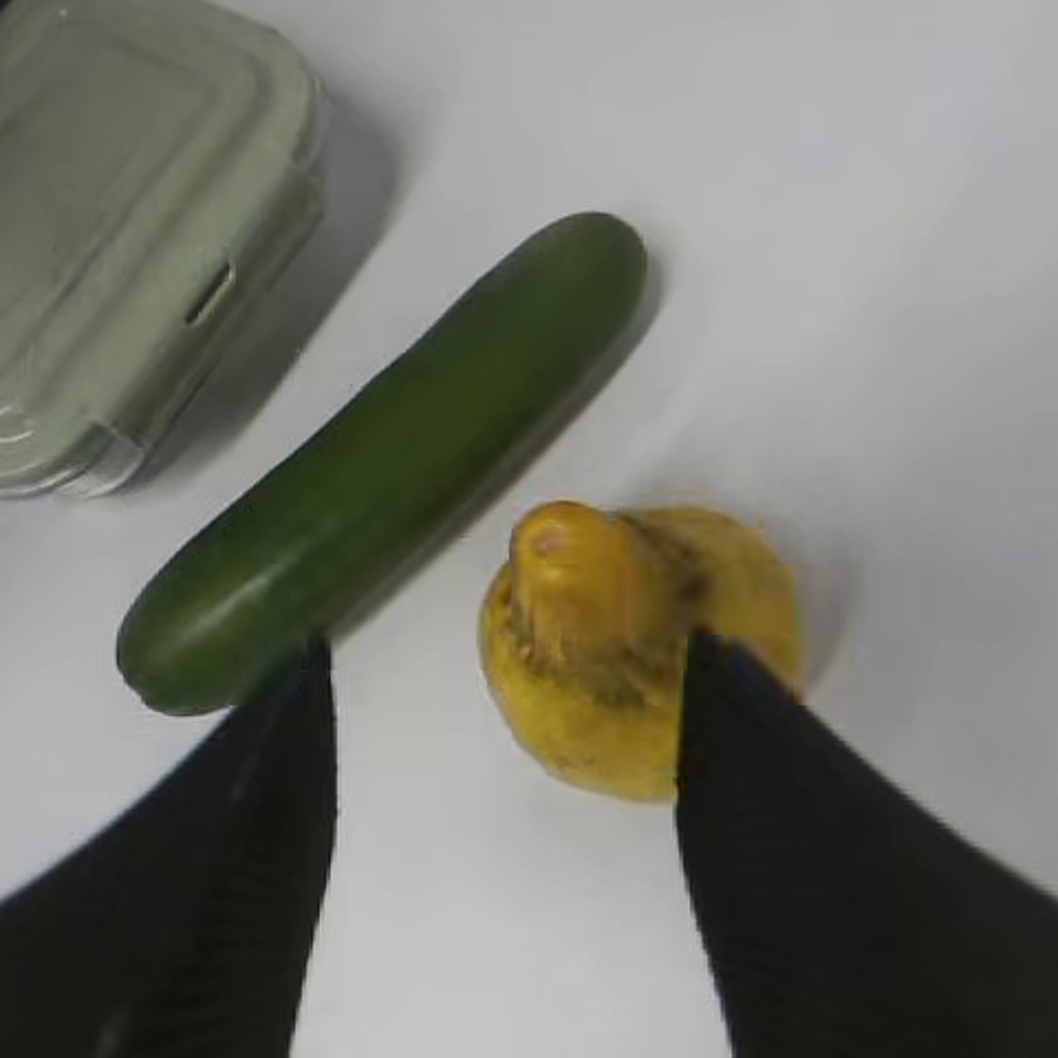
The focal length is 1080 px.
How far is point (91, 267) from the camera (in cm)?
26.6
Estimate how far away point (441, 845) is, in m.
0.272
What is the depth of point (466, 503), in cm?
27.8
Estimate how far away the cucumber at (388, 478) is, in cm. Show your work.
Actual size ≈ 17.4 cm
Opposite edges: (143, 700), (645, 247)
Apparent size = √((645 - 143)² + (700 - 247)²) = 676 px
Depth = focal length · actual size / apparent size = 1080 · 17.4 / 676 = 27.8 cm
